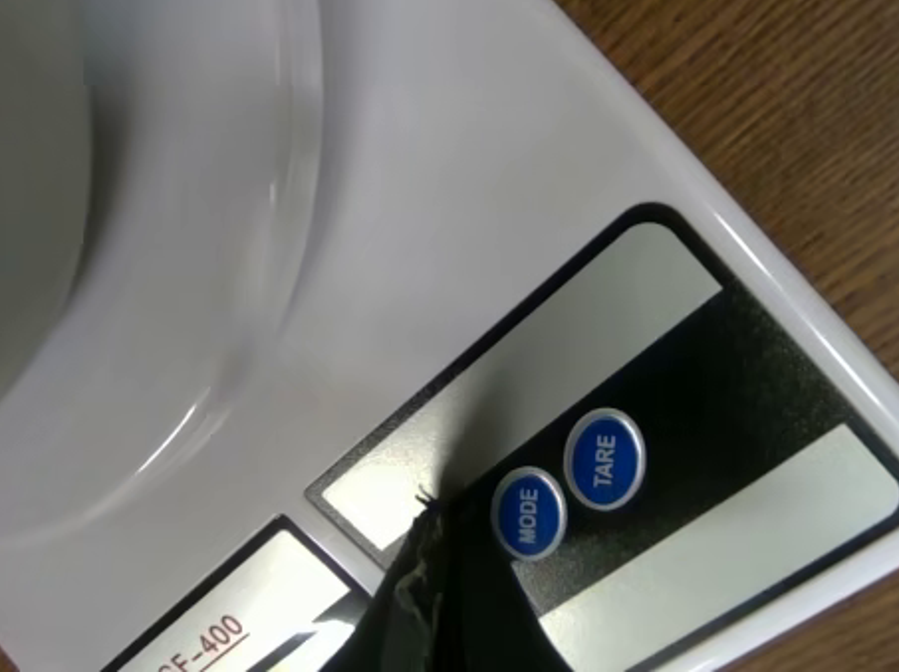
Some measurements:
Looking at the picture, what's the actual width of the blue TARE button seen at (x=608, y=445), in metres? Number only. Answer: 0.011
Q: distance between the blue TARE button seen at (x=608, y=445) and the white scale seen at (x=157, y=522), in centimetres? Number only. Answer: 7.6
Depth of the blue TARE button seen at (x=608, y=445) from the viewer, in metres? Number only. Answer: 0.088
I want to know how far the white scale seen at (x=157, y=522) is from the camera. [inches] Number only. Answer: 4.3
